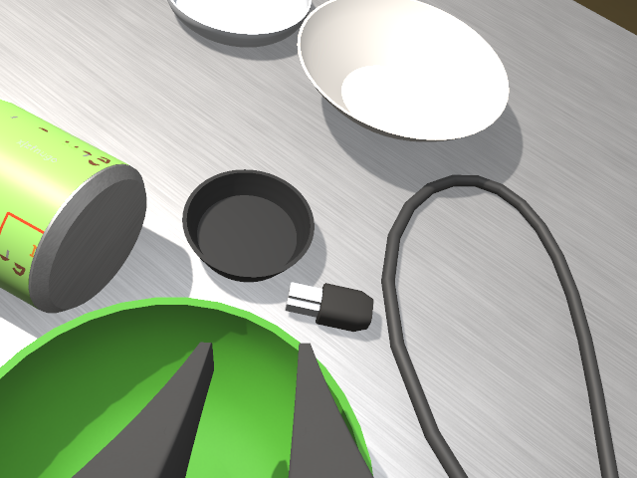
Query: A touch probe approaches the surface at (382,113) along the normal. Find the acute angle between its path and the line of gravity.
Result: 0 degrees
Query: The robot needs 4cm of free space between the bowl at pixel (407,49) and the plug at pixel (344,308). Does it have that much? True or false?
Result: true
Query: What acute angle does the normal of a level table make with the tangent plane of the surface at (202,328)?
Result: 21 degrees
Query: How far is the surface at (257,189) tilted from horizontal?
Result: 68 degrees
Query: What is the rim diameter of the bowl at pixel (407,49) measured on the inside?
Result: 12cm
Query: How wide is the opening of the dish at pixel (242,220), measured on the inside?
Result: 6cm
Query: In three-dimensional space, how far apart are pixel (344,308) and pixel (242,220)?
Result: 7cm
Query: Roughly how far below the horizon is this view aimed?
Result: 54 degrees
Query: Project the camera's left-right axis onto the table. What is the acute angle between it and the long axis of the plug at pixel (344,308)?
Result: 8 degrees
